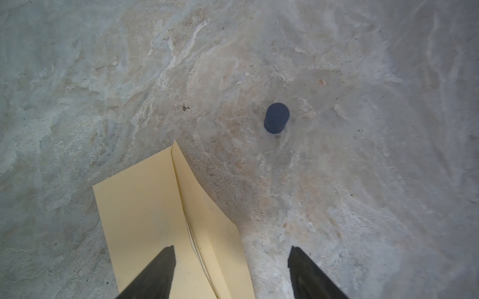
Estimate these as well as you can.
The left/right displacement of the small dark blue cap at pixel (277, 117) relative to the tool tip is 0.05 meters to the right.
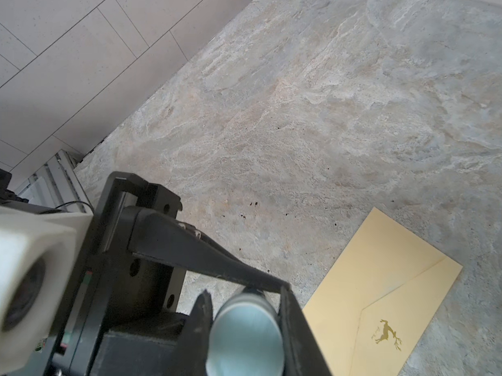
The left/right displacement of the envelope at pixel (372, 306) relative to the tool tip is 0.15 meters to the right.
